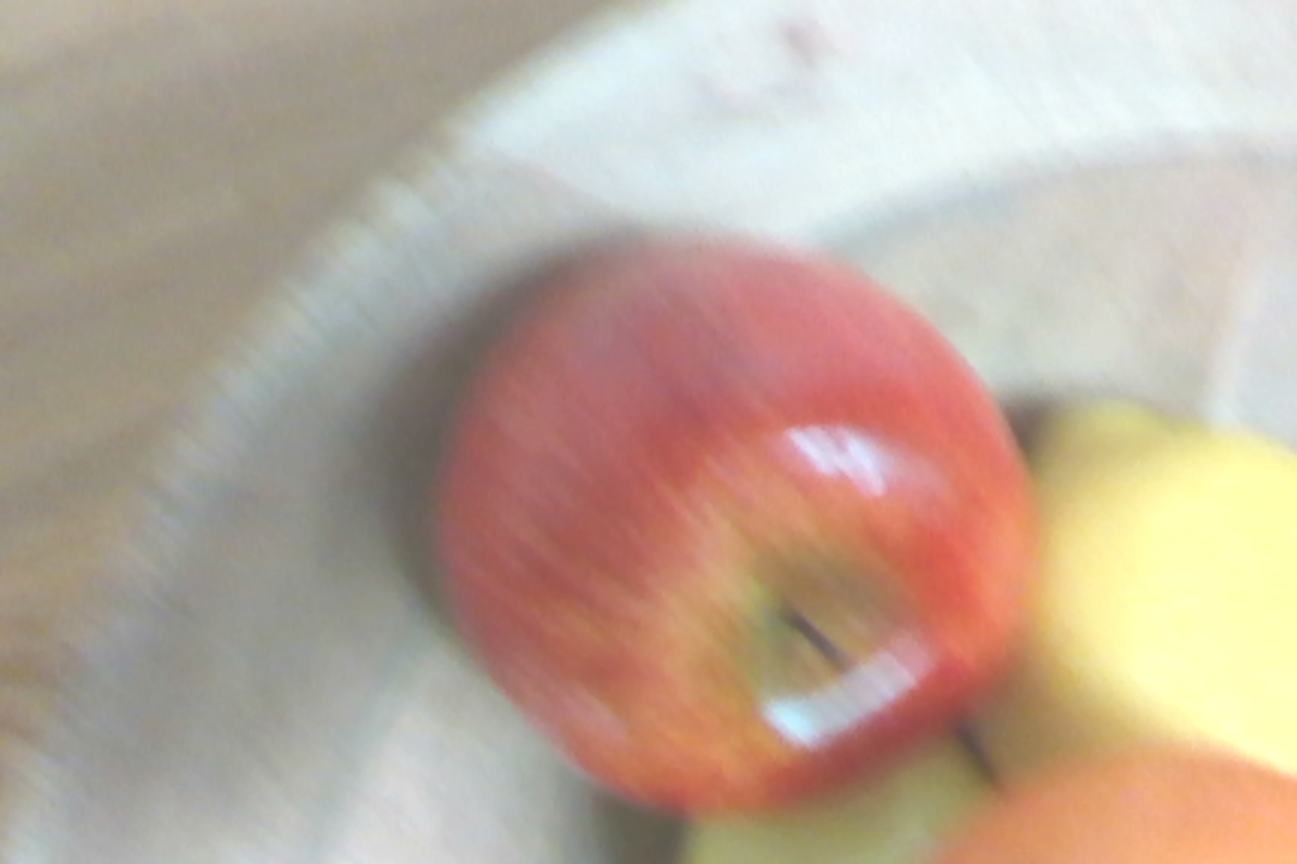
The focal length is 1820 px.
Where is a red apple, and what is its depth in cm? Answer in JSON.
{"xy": [738, 531], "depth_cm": 21.3}
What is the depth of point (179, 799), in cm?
24.5
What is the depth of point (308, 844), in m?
0.260
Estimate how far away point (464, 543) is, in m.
0.227
